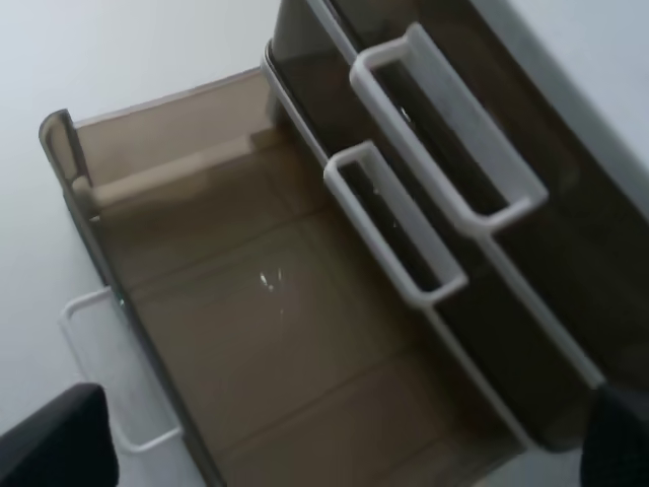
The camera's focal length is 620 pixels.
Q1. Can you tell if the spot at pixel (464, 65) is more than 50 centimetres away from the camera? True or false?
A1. False

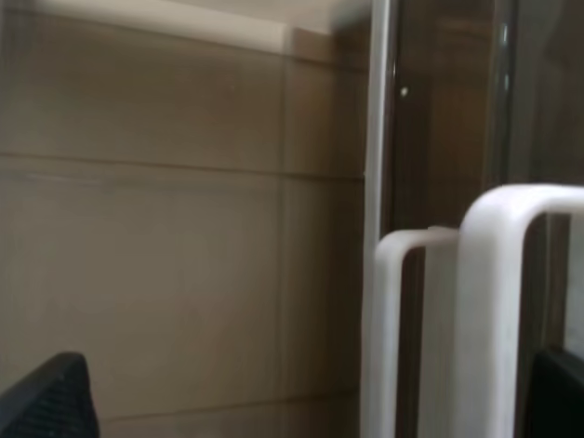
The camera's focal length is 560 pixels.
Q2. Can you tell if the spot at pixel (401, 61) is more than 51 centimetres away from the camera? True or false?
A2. False

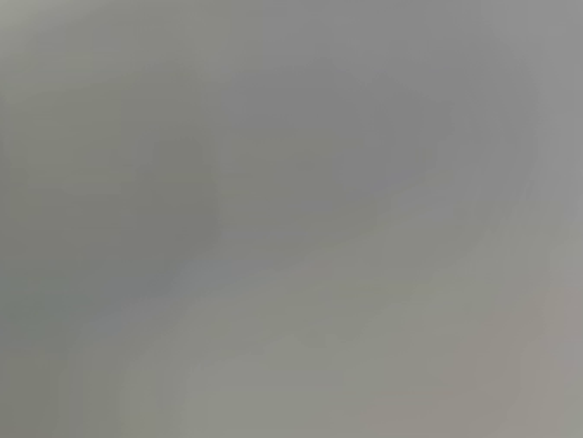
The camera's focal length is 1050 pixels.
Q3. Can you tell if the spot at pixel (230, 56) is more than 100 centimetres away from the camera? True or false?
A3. False

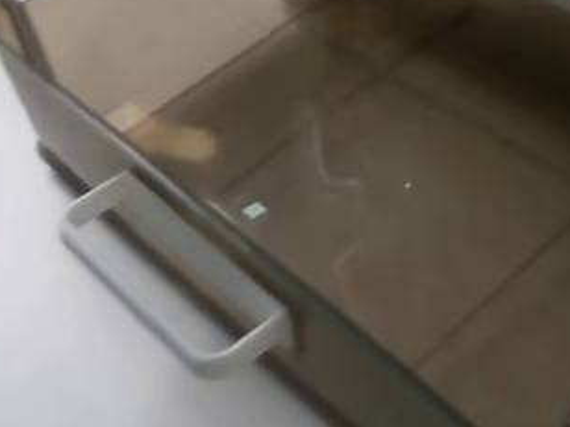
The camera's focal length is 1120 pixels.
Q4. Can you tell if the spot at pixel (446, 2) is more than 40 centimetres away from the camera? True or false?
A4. True

